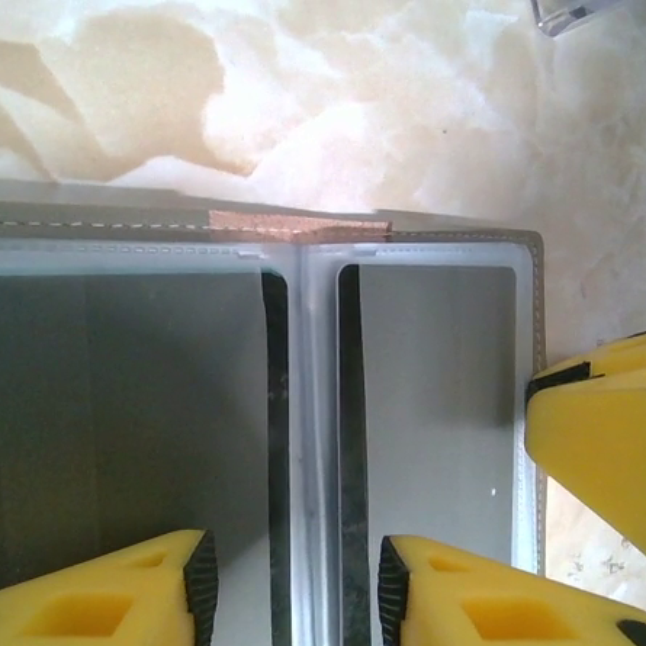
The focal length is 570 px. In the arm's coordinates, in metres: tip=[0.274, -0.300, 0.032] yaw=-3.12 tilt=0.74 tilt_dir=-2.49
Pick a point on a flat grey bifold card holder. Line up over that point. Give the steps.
Flat grey bifold card holder: pixel (440, 349)
Going straight down, the gripper lands at: (247, 534)
Error right in the image ≈ 0.051 m
Error up in the image ≈ 0.033 m
Image right, in the arm's axes = (cos(yaw), sin(yaw)) = (cos(-3.12), sin(-3.12)) = (-1.000, -0.022)
Image up, in the arm's axes = (-sin(yaw), cos(yaw)) = (0.022, -1.000)
Move = error right · image right + error up · image up = 0.051 · (-1.000, -0.022) + 0.033 · (0.022, -1.000) = (-0.050, -0.034) m
New position = tip + move = (0.274, -0.300) + (-0.050, -0.034) = (0.224, -0.334) m
Distance to move = √((-0.050)² + (-0.034)²) = 0.060 m
Lined up already (within 0.02 m)? 0.060 ≥ 0.02, so no
